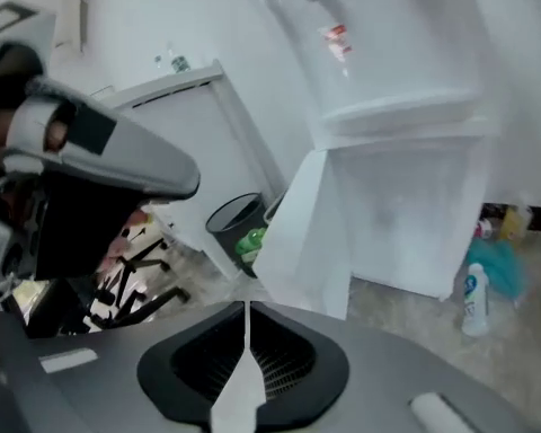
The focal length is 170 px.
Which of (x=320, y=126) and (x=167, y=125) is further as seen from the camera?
(x=167, y=125)

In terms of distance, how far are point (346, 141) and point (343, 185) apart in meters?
0.091

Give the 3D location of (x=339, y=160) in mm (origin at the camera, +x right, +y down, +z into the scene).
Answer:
(129, -102, 299)

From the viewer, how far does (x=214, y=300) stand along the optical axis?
65.5cm

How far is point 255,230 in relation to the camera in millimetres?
634

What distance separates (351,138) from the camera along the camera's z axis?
25.5 centimetres

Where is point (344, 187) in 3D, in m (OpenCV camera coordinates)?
(0.148, -0.057, 0.329)

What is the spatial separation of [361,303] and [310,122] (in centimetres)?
47.2

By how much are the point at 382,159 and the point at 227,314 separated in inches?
12.01

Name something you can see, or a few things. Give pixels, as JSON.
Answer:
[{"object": "door", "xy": [310, 227]}]

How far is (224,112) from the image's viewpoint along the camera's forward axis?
24.30 inches

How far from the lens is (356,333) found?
65 millimetres

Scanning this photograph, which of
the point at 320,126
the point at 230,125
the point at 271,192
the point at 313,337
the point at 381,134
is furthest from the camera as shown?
the point at 271,192

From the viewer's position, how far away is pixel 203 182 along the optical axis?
0.598 metres

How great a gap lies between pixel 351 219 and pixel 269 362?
0.341 m

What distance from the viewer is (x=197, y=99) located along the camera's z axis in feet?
1.716

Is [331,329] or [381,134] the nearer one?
[331,329]

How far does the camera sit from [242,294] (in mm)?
620
